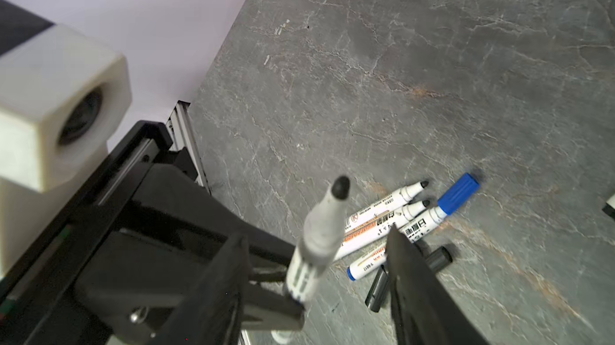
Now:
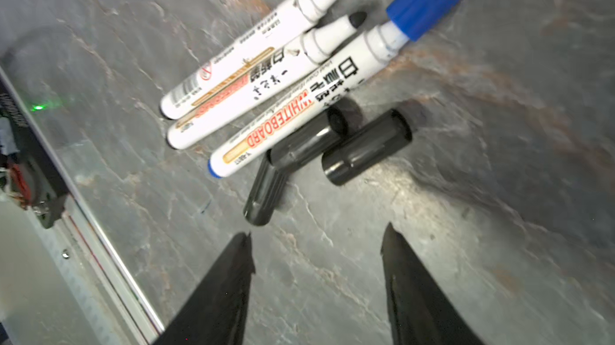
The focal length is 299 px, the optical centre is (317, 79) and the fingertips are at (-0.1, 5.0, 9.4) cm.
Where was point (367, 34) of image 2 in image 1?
[430, 210]
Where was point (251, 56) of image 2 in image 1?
[378, 213]
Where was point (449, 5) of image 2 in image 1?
[460, 202]
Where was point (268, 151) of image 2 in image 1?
[382, 265]
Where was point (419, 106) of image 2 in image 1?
[455, 247]
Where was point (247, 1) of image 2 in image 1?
[376, 187]
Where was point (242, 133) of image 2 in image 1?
[369, 252]
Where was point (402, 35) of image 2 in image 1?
[443, 212]
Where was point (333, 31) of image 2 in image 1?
[416, 206]
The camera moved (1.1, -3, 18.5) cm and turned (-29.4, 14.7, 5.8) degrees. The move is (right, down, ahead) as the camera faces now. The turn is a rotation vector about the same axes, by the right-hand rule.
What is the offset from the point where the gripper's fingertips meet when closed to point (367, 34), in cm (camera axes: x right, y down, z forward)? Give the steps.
Same point in image 1: (430, 210)
Lens distortion: small
Without the rotation = (430, 210) rotated by (29.4, -14.7, -5.8) degrees = (346, 39)
Shift in x = 346 - 367 = -21 px
Pixels from centre = 346 - 317 = 29 px
Depth = (focal length * move right - pixels from centre * move ahead) / shift = (299 * 1.1 - 29 * 18.5) / (-21) = (328.9 - 536.5) / (-21) = -207.6 / (-21) = 9.9 cm
Right of the camera = (x - centre x) * depth / focal length = (367 - 317) * 9.9 / 299 = 1.7 cm
Down from the camera = (y - centre y) * depth / focal length = (34 - 79) * 9.9 / 299 = -1.5 cm
From the fingertips = (right, down, depth) - fingertips = (1.7, -1.5, 9.9) - (-0.1, 5.0, 9.4) = (1.8, -6.5, 0.5) cm
Between the fingers? no
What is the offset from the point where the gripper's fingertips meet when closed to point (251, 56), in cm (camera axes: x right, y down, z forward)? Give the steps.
Same point in image 1: (378, 213)
Lens distortion: small
Without the rotation = (378, 213) rotated by (29.4, -14.7, -5.8) degrees = (302, 48)
Shift in x = 302 - 251 = 51 px
Pixels from centre = 302 - 317 = -15 px
Depth = (focal length * move right - pixels from centre * move ahead) / shift = (299 * 1.1 - (-15) * 18.5) / 51 = (328.9 - (-277.5)) / 51 = 606.4 / 51 = 11.9 cm
Right of the camera = (x - centre x) * depth / focal length = (251 - 317) * 11.9 / 299 = -2.6 cm
Down from the camera = (y - centre y) * depth / focal length = (56 - 79) * 11.9 / 299 = -0.9 cm
From the fingertips = (right, down, depth) - fingertips = (-2.6, -0.9, 11.9) - (-0.1, 5.0, 9.4) = (-2.5, -5.9, 2.5) cm
Between the fingers? no
